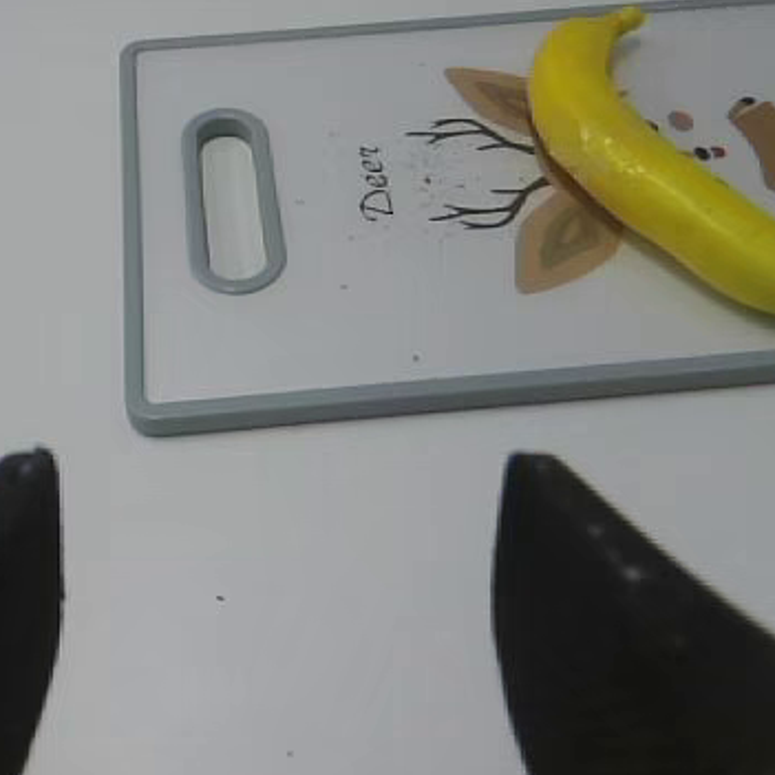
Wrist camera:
Is the cutting board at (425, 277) on the gripper's line, within 50 mm?
Answer:
no
How far ahead of the fingertips is the cutting board, measured along the gripper's pointing direction, in mm?
Answer:
314 mm
